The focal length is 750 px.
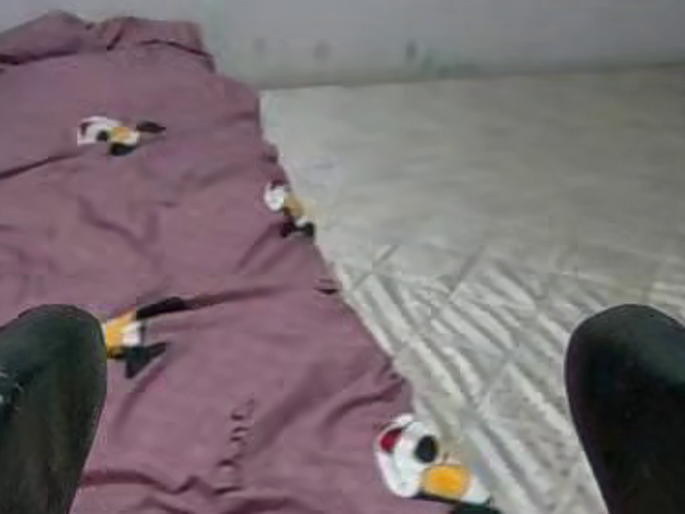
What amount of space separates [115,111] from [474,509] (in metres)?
0.796

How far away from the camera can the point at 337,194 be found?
1003 millimetres

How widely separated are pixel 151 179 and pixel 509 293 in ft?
1.516

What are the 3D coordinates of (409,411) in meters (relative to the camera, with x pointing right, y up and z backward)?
(0.054, -0.128, -0.617)

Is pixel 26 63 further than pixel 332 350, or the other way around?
pixel 26 63

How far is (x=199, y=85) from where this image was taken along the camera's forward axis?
3.792 ft

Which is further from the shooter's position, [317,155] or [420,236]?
[317,155]

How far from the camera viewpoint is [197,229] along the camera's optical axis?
0.845 metres

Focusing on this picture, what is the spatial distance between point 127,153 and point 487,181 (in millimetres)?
495

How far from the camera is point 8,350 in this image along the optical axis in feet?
0.250

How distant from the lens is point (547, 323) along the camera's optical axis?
2.539 feet

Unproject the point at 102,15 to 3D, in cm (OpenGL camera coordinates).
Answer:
(-40.0, 39.9, -123.5)

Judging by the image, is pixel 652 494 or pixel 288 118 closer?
pixel 652 494

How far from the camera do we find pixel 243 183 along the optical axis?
36.72 inches

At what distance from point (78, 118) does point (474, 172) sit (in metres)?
0.566

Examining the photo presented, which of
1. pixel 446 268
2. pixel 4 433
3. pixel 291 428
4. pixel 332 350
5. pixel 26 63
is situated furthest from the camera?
pixel 26 63

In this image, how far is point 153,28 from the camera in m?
1.227

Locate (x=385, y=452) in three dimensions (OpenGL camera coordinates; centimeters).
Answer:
(3.2, -15.0, -57.1)

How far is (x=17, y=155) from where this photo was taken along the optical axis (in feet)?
3.119

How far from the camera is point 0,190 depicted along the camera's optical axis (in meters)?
0.898

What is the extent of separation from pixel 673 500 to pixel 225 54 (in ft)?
4.374

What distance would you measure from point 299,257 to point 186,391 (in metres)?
0.254

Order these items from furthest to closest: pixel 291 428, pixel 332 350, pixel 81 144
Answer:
1. pixel 81 144
2. pixel 332 350
3. pixel 291 428
